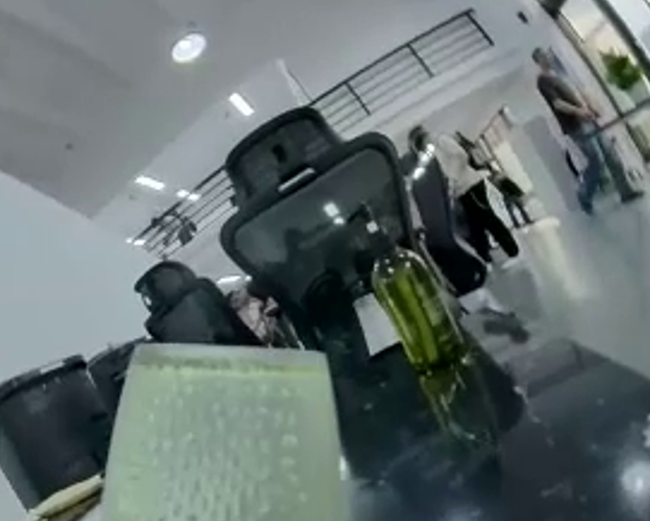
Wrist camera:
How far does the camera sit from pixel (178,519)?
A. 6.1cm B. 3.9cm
A.

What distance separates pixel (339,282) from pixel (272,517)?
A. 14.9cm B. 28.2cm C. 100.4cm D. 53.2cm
C.

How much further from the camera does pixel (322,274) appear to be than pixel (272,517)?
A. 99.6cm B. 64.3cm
A.

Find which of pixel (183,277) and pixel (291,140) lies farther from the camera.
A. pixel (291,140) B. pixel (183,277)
B.

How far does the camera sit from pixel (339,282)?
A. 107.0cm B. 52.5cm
A.

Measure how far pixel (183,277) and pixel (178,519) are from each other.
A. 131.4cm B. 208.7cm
A.

